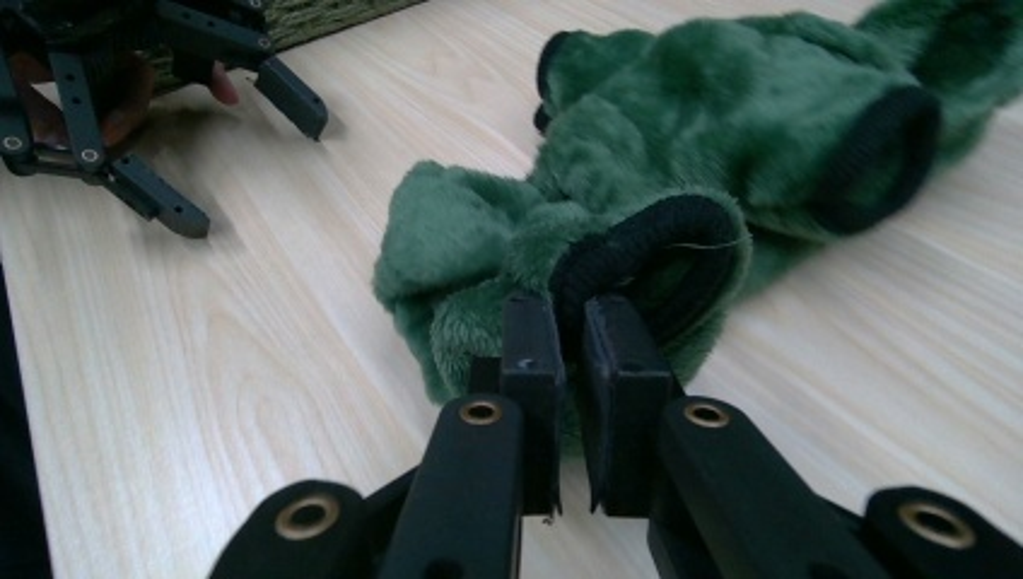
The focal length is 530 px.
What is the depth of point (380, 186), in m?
0.257
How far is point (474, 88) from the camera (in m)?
0.305
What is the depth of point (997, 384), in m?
0.173
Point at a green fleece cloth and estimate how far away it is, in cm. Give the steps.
Position in the image: (766, 126)
Opposite edges: (388, 231), (924, 178)
Size in pixels = sqrt((924 - 388)**2 + (231 - 178)**2) = 539 px
True size ~ 16.9 cm
Distance from the camera = focal length * true size / size in pixels = 530 * 16.9 / 539 = 16.6 cm
